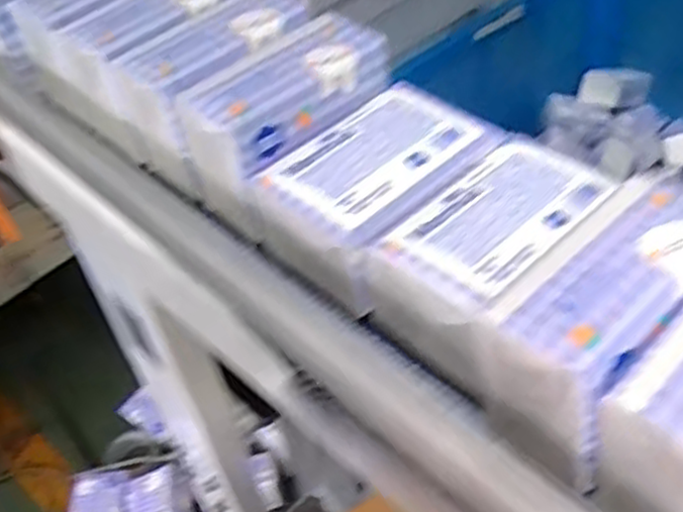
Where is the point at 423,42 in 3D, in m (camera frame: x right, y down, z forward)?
(0.140, -0.360, 1.283)

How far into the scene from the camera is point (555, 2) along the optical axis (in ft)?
4.426

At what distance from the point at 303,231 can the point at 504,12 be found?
1.083 m

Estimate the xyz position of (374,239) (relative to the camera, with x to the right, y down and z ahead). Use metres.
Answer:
(0.017, -0.008, 0.388)

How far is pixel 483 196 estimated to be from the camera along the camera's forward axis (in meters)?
0.389

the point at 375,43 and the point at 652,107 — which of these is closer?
the point at 375,43

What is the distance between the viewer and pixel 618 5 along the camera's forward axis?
1.422 m

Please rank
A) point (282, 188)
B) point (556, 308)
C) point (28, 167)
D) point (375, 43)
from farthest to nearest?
point (28, 167), point (375, 43), point (282, 188), point (556, 308)

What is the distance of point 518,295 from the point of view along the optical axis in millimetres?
319

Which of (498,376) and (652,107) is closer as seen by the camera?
(498,376)

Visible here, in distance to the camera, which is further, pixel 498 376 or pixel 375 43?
pixel 375 43

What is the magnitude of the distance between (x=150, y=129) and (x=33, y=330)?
1.203 metres

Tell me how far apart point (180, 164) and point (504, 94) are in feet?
3.525

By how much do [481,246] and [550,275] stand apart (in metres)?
0.045

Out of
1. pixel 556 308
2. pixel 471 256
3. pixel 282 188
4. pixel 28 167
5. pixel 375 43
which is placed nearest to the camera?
pixel 556 308

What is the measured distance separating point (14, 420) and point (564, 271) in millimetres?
1413

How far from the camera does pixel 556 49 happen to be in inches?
56.46

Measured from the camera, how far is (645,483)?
29.3 centimetres

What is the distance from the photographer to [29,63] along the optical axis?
0.551 m

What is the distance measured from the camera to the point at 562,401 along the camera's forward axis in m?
0.294

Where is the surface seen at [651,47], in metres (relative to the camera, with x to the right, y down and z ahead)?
(0.618, -0.416, 1.474)

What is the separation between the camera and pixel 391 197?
15.77 inches

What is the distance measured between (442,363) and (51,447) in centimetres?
127.7
